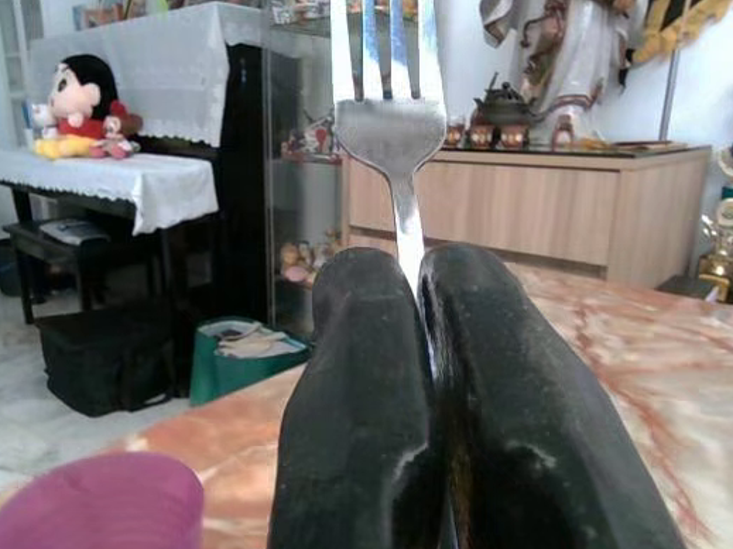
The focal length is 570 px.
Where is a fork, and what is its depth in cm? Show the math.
Pixel: (396, 133)
Opposite edges: (334, 123), (446, 117)
Size in the image = sqrt((446 - 334)^2 + (123 - 117)^2) = 112 px
Real size: about 2.3 cm
Depth = focal length * real size / size in the image = 570 * 2.3 / 112 = 11.7 cm
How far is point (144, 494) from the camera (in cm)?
23.3
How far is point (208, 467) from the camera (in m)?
0.379
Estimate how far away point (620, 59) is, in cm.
133.1
